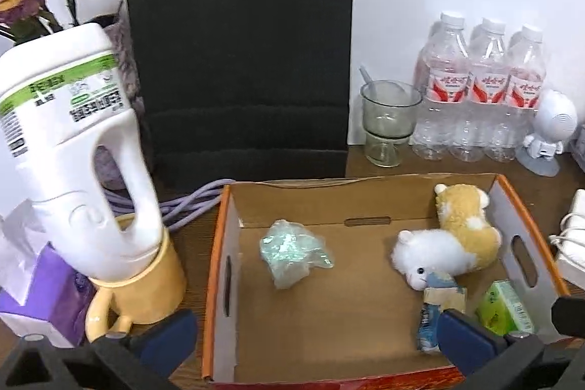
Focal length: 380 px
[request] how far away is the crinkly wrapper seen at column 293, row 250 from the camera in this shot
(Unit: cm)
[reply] 36.6 centimetres
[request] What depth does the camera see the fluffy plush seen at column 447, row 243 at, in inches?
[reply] 14.9 inches
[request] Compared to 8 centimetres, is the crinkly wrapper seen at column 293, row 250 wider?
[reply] no
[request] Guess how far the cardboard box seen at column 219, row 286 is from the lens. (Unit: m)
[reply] 0.325 metres
